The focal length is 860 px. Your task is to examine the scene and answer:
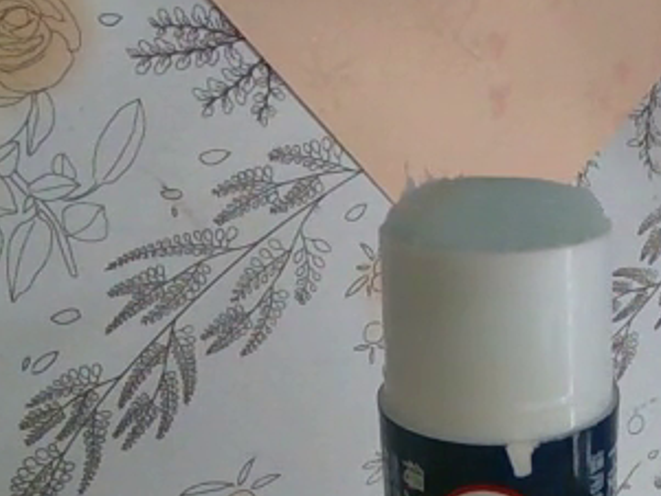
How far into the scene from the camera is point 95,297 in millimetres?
196

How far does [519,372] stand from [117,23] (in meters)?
0.152

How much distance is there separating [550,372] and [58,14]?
0.510 feet

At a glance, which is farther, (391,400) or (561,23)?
(561,23)

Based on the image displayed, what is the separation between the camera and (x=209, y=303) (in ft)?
0.669

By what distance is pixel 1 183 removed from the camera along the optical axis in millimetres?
191

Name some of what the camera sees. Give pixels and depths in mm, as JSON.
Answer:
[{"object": "blue glue stick", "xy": [499, 455], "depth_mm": 77}]

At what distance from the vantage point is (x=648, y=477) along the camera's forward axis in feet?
0.808

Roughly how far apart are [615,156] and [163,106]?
0.428 ft

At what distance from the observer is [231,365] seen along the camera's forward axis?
8.07 inches

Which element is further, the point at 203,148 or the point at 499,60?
the point at 499,60

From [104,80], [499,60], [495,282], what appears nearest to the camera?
[495,282]

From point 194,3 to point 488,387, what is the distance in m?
0.154

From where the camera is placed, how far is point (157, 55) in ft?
0.666

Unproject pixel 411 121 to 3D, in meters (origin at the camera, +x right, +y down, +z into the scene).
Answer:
(0.021, -0.033, 0.222)

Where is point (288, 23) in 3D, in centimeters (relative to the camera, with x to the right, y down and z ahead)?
(-0.9, -5.4, 21.2)

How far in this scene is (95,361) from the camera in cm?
19.5

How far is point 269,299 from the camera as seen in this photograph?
20.9 centimetres
